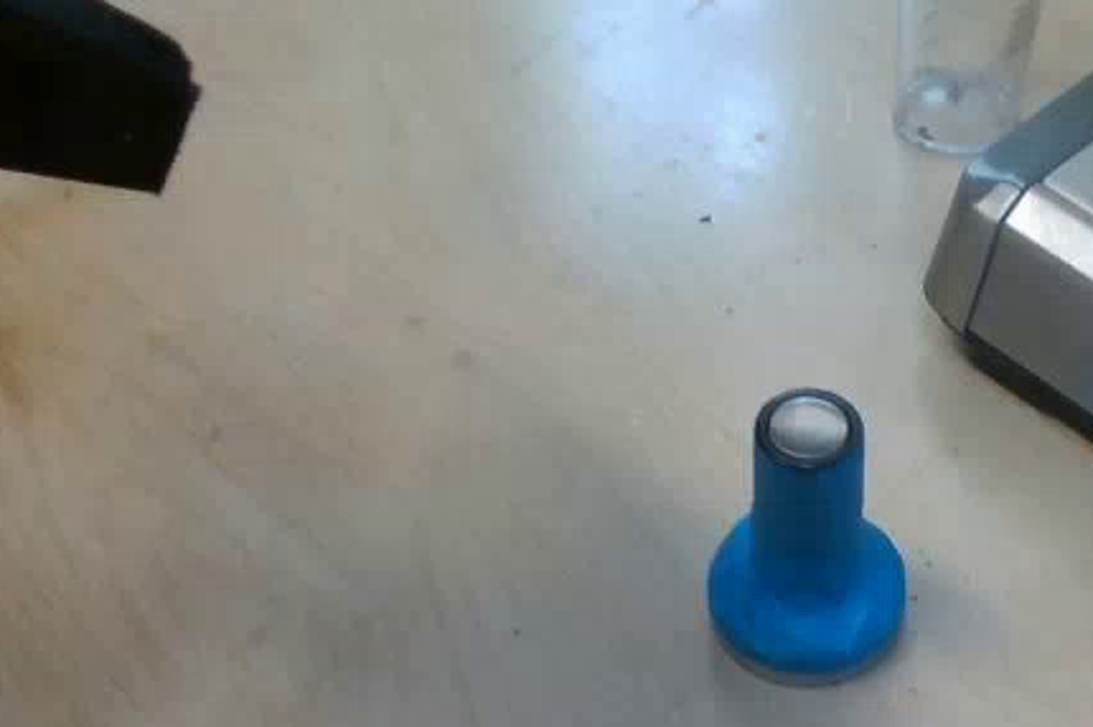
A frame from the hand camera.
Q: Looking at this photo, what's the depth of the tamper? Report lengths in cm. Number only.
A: 36.7
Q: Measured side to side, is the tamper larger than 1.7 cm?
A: Yes.
